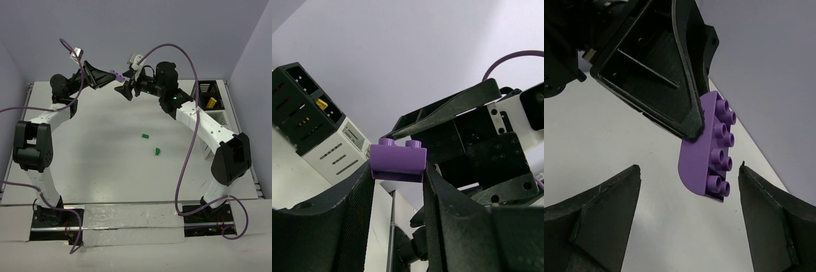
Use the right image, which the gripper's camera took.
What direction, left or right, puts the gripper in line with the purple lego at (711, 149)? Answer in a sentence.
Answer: Relative to the gripper, the purple lego at (711, 149) is on the right.
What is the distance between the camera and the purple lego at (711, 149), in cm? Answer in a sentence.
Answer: In camera coordinates, the purple lego at (711, 149) has a depth of 12.9 cm.
